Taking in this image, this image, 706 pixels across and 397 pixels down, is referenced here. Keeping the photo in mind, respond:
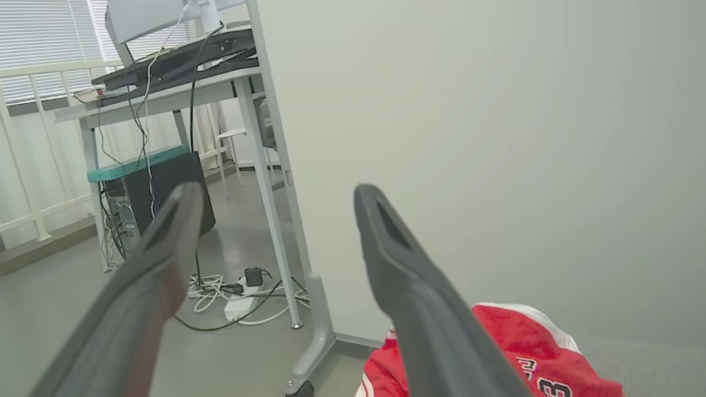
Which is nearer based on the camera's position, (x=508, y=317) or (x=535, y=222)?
(x=508, y=317)

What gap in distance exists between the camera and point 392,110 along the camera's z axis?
0.80 metres

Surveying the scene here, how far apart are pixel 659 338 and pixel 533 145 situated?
384 mm

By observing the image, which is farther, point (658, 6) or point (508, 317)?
point (658, 6)

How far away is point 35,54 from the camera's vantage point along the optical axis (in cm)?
221.6

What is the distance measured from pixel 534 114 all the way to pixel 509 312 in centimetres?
43.9

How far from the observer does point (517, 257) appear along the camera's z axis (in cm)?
80.1

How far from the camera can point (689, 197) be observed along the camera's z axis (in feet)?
2.14

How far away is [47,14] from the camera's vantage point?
2.24 metres

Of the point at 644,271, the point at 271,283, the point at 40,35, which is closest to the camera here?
the point at 644,271

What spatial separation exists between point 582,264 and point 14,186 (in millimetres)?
3009

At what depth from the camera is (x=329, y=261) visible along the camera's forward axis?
1024 millimetres

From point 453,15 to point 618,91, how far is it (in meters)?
0.28

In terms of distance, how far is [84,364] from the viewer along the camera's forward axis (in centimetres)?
5.6

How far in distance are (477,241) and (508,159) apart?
0.18m

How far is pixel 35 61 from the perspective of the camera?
222.1 cm

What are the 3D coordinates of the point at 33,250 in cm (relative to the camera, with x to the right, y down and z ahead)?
(-206.6, 35.6, 227.5)

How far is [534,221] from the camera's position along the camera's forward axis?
2.506 ft

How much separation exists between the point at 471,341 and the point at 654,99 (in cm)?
71.4

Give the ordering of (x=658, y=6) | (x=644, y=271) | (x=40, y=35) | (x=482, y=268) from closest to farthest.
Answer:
(x=658, y=6) < (x=644, y=271) < (x=482, y=268) < (x=40, y=35)

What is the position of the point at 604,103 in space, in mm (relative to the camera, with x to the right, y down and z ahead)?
(384, -148, 650)

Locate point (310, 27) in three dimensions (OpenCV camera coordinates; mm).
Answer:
(-87, -361, 801)

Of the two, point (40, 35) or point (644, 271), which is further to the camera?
point (40, 35)
